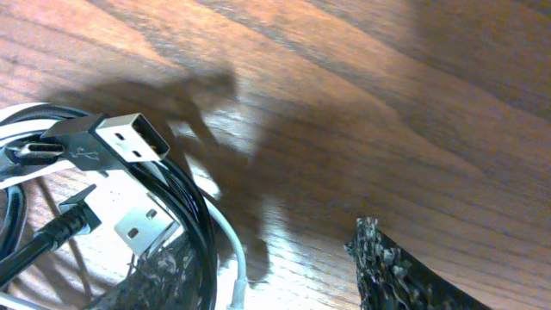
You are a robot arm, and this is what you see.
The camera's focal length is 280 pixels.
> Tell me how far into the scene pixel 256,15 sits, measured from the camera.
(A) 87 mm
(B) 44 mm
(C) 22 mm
(A)
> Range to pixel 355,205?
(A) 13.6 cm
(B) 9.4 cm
(B)
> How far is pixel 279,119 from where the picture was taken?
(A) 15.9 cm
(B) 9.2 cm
(B)
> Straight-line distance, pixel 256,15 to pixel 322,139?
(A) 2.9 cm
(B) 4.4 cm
(B)
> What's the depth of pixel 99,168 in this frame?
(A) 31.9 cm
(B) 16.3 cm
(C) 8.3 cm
(C)
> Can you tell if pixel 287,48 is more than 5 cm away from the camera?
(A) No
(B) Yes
(B)
